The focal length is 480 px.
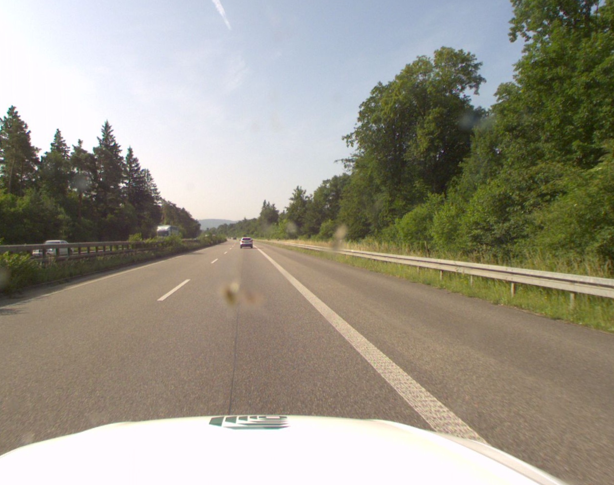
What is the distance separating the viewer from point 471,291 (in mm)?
12465

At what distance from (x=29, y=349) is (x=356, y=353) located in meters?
4.44

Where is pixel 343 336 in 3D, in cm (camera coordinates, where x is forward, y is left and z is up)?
(724, -48, -138)

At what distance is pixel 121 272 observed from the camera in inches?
813

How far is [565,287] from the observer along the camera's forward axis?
10.1 metres

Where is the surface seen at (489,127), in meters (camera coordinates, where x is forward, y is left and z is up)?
(51.11, -17.94, 11.54)

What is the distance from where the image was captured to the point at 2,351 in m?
6.02

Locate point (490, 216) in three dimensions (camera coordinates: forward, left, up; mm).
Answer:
(33425, -11794, 1713)

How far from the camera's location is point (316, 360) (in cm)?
589

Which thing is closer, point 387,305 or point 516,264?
point 387,305

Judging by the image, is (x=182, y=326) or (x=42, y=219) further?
(x=42, y=219)

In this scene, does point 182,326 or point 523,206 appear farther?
point 523,206

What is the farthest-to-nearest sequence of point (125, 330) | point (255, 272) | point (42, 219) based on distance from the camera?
1. point (42, 219)
2. point (255, 272)
3. point (125, 330)

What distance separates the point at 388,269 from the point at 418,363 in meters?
13.9

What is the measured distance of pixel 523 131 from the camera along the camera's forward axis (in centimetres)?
3414

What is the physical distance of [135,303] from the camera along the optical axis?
34.7ft

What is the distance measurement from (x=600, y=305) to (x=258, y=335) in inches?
230

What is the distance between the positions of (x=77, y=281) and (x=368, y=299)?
36.3 feet

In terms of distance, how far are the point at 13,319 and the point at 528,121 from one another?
106 feet

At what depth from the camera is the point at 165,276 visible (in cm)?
1818

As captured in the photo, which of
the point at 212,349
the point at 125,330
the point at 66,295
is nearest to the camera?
the point at 212,349

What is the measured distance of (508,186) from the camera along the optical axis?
35.9m

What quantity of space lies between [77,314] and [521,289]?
9.55m
